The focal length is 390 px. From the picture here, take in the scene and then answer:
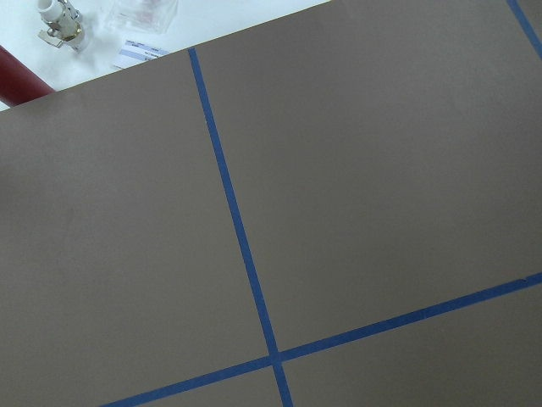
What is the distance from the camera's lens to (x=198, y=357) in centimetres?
42.2

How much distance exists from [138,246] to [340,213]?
0.238 metres

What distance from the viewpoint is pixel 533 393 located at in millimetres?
378

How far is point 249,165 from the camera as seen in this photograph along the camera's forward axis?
47.0cm

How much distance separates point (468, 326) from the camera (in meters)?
0.400

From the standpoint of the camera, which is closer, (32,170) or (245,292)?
(245,292)

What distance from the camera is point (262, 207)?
0.455 m

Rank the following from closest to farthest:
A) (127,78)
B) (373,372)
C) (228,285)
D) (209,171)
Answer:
1. (373,372)
2. (228,285)
3. (209,171)
4. (127,78)

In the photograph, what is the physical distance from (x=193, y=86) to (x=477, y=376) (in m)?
0.457

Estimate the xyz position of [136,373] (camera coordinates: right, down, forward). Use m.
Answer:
(-0.145, 0.182, 0.426)

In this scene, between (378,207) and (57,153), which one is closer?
(378,207)

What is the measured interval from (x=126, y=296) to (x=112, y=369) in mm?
78

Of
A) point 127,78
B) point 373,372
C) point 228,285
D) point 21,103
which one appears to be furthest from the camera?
point 21,103

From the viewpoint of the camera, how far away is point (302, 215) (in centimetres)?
44.8

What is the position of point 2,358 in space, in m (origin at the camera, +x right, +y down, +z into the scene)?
(-0.307, 0.175, 0.447)

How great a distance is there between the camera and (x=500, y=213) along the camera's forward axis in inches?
16.65

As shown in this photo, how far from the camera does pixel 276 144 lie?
18.60 inches

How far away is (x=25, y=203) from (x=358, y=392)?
0.449m

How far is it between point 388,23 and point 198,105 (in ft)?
0.855

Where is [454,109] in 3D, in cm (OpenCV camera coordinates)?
(21.3, -11.1, 45.7)

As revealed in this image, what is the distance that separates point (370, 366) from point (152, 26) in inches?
22.25

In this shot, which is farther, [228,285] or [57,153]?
[57,153]

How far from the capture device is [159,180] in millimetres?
478
